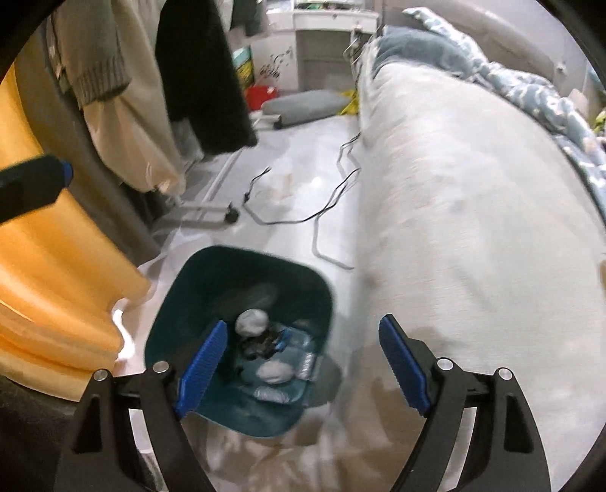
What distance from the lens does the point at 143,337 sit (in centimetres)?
51.9

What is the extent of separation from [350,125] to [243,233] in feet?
2.729

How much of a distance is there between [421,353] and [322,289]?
0.214 meters

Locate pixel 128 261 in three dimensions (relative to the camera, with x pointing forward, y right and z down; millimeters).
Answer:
(491, -457, 16)

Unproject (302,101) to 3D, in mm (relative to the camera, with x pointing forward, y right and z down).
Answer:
(1058, 1, -831)

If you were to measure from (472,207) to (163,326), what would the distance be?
378 millimetres

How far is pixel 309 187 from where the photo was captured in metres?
0.790

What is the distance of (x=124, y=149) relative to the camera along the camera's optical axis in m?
0.326

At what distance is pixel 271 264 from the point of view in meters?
0.316

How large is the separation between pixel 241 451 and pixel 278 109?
136.3cm

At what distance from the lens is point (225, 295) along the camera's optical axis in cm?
40.8

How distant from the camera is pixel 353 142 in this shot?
95.9 cm

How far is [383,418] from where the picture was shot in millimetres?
131

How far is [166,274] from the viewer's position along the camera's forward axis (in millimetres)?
623

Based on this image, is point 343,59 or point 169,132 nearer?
point 169,132

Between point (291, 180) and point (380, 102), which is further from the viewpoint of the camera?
point (291, 180)

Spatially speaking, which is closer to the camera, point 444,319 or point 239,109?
point 444,319

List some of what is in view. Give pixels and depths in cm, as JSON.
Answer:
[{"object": "bin", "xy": [242, 333], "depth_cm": 46.7}]
